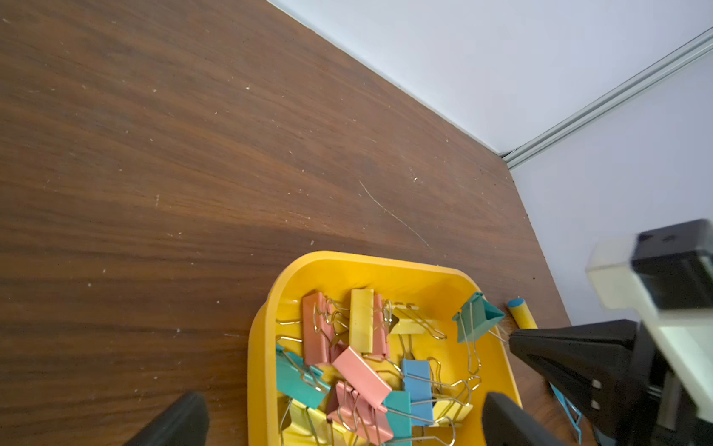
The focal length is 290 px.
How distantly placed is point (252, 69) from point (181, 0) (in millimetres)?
89

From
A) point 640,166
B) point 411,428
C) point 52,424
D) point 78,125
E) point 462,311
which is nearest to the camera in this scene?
point 52,424

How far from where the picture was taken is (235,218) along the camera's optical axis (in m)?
0.235

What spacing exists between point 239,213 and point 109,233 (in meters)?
0.088

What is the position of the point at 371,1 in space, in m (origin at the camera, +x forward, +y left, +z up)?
(0.431, -0.020, 0.303)

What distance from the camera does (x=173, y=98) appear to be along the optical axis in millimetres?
242

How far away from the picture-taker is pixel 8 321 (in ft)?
0.439

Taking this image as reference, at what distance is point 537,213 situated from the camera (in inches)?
28.94

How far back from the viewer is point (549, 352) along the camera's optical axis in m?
0.227

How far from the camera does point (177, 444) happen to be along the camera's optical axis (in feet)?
0.234

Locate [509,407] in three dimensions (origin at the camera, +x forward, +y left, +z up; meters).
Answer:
(0.082, -0.043, -0.049)

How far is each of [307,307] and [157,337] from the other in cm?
10.2

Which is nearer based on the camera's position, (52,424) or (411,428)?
(52,424)

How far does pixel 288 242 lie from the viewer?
10.18 inches

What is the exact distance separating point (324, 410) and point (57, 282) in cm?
18.5

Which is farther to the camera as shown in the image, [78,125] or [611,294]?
[78,125]

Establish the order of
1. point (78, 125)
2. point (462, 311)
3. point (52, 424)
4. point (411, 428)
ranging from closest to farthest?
1. point (52, 424)
2. point (78, 125)
3. point (411, 428)
4. point (462, 311)

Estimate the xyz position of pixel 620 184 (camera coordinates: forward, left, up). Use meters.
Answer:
(0.633, -0.548, 0.075)

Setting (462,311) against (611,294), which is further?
(462,311)

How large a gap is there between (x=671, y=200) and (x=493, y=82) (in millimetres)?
389

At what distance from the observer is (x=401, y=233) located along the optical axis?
37.5 centimetres

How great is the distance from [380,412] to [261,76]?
337mm

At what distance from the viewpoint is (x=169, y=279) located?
186 millimetres
